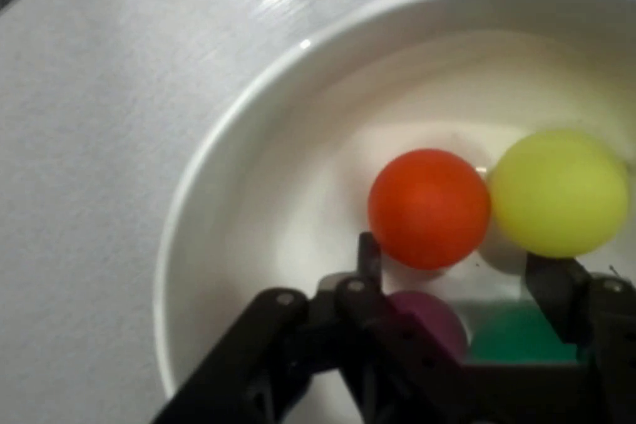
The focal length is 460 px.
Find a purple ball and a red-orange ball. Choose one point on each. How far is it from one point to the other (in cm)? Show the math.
Purple ball: pixel (414, 302), depth ≈ 16.3 cm
Red-orange ball: pixel (428, 196), depth ≈ 14.3 cm
Offset in the image plane ≈ 3.8 cm
Depth offset = 16.3 − 14.3 = 2.0 cm
Straight-line distance = √(offset in the image plane² + depth offset²) = √(3.8² + 2.0²) = 4.3 cm
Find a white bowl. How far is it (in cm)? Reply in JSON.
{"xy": [444, 75], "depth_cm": 15.9}
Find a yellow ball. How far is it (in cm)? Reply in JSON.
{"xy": [558, 181], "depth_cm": 13.9}
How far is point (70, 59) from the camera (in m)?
0.187
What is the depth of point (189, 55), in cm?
18.1
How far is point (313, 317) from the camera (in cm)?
11.8
